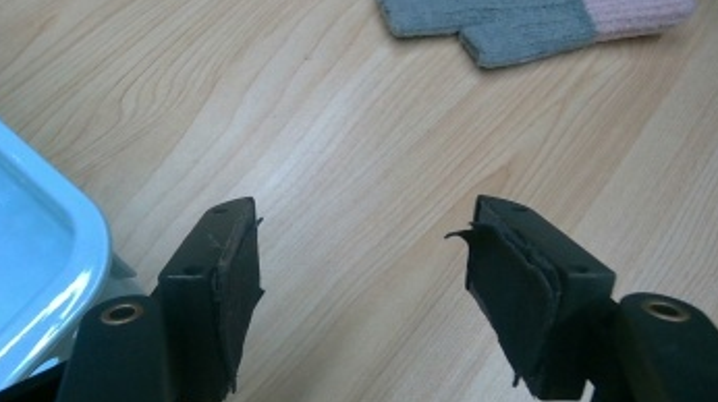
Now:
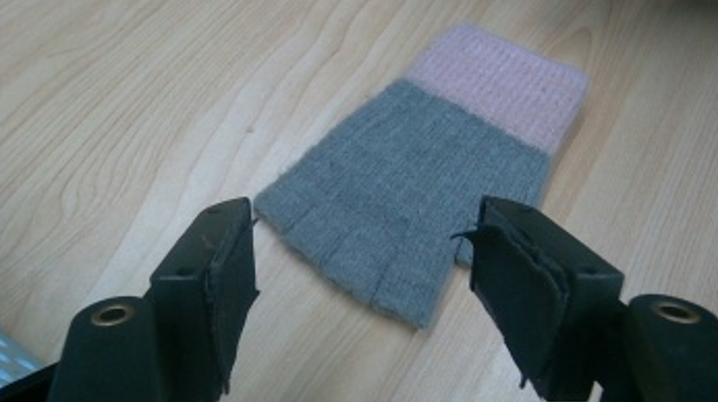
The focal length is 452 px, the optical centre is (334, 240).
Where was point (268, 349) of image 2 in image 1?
[310, 256]
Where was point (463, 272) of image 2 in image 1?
hidden
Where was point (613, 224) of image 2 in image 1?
[663, 179]
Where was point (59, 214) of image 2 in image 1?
[118, 115]
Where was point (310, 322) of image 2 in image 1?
[352, 236]
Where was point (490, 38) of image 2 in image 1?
out of view
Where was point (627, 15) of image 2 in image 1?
out of view
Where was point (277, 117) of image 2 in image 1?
[334, 47]
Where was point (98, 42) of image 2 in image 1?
out of view
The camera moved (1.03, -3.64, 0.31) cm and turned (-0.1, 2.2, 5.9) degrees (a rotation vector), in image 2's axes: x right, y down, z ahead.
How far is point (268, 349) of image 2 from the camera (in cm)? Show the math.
Same point in image 1: (310, 256)
Lens distortion: small
With the camera's turn undone = (310, 256) rotated by (0.1, -2.2, -5.9) degrees = (294, 259)
Parallax in y = 259 - 349 = -90 px
Pixels from centre = 259 - 240 = 19 px
Depth = (focal length * move down - pixels from centre * move ahead) / parallax = (452 * (-3.64) - 19 * 0.31) / (-90) = (-1645.28 - 5.89) / (-90) = -1651.17 / (-90) = 18.3 cm
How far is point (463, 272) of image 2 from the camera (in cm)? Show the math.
Same point in image 1: hidden, so can't triangulate
Depth by eye ~ 19.7 cm
